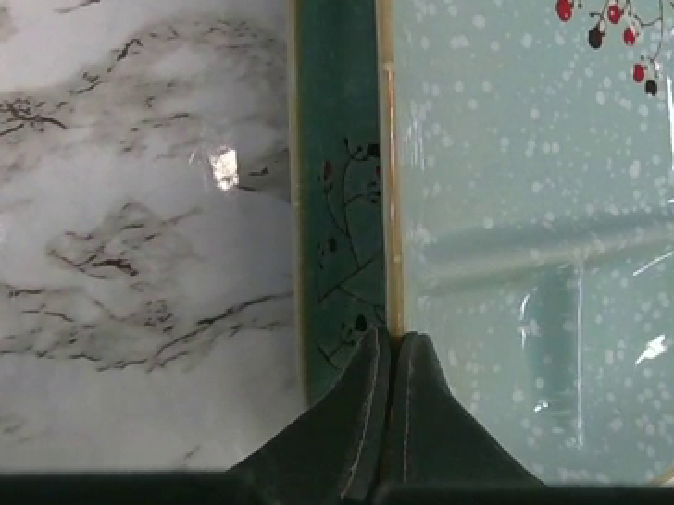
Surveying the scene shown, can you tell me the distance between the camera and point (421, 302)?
168mm

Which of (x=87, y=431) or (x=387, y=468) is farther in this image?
(x=87, y=431)

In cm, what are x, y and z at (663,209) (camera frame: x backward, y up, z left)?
(-19.9, 1.2, -9.4)

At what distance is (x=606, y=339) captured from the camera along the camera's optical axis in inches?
7.70

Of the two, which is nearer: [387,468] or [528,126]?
[387,468]

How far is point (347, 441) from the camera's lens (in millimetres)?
90

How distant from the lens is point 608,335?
0.196m

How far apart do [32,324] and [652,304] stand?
6.47 inches

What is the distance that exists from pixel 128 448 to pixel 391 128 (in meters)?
0.110

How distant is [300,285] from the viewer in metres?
0.201

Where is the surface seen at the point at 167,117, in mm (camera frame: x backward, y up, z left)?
(-188, 34, 42)

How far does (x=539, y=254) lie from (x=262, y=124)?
0.080 metres

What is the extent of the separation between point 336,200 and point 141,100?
53 millimetres

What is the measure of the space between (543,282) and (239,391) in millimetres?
87

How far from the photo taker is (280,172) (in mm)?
199

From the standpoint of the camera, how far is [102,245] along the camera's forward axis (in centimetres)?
18.6

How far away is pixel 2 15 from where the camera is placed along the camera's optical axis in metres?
0.174

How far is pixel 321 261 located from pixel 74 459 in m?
0.078

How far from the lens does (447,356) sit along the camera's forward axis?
0.175 metres

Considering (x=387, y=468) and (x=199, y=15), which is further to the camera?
(x=199, y=15)

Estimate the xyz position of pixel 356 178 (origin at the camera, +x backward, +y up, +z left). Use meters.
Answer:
(-0.179, 0.018, -0.005)
